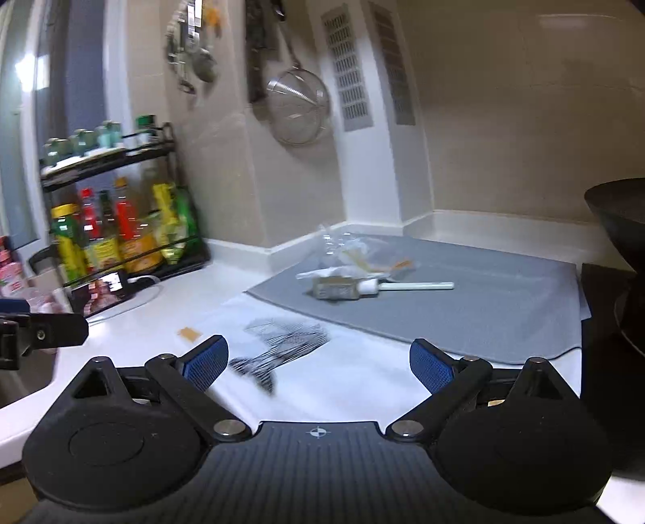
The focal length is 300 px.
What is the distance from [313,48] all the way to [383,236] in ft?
1.534

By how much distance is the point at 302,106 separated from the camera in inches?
20.41

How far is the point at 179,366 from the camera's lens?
9.4cm

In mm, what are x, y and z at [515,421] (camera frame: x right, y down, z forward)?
(44, 34, 51)

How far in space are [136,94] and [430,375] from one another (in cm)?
109.9

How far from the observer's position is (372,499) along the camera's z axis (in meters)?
0.037

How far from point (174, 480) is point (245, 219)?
0.603 m

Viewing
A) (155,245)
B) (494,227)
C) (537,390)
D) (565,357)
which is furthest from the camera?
(155,245)

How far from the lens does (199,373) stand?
10.5cm

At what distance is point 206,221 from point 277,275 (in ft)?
1.112

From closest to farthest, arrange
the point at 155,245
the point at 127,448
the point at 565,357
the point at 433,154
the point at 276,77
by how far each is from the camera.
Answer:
the point at 127,448
the point at 565,357
the point at 276,77
the point at 433,154
the point at 155,245

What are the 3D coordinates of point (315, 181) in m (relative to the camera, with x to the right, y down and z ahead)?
(-0.009, -0.186, 0.630)

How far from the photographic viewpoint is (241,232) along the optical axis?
2.114 feet

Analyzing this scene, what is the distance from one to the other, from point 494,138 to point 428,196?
0.216 m

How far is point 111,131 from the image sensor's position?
0.589 metres

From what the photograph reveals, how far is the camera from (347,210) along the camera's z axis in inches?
27.59

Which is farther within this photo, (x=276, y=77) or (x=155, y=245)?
(x=155, y=245)

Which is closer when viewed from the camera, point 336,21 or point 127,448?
point 127,448

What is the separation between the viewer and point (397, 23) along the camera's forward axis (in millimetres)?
525

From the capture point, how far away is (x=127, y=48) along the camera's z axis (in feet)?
2.176

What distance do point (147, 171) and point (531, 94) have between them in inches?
40.98

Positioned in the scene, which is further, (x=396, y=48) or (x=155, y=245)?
(x=155, y=245)

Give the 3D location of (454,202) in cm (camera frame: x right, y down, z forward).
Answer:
(31.4, -15.4, 63.9)
